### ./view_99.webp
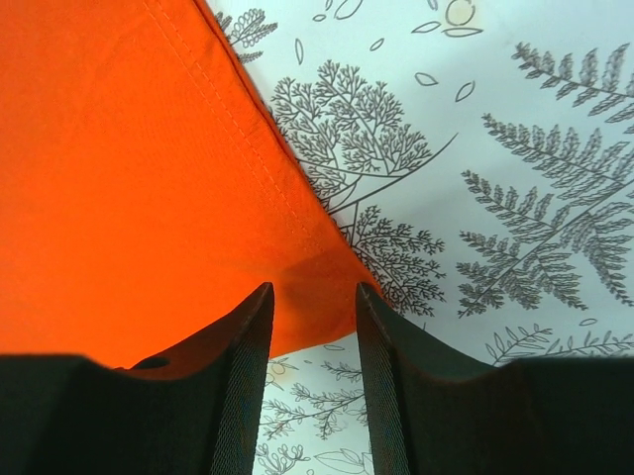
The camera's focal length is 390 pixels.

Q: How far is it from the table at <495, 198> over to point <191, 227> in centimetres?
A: 12.1
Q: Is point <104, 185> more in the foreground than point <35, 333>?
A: yes
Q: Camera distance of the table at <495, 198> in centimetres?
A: 12.5
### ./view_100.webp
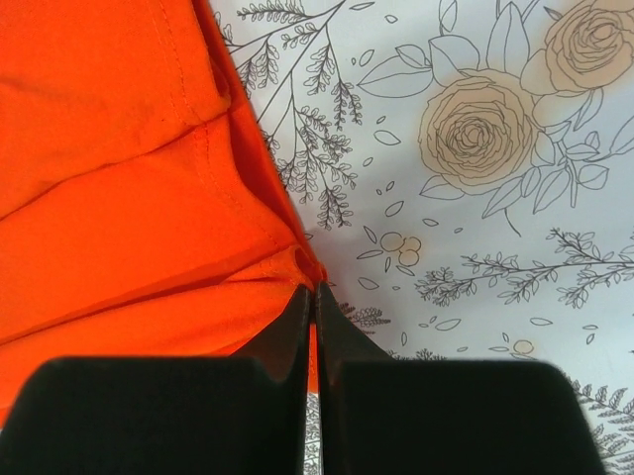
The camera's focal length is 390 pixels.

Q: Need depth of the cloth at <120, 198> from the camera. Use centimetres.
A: 18.6
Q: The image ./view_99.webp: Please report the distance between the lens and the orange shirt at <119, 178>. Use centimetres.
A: 17.3
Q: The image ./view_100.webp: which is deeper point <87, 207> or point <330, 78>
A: point <87, 207>
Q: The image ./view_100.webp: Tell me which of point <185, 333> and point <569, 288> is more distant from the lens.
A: point <185, 333>
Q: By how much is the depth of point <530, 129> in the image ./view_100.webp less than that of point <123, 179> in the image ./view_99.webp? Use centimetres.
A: 4.2
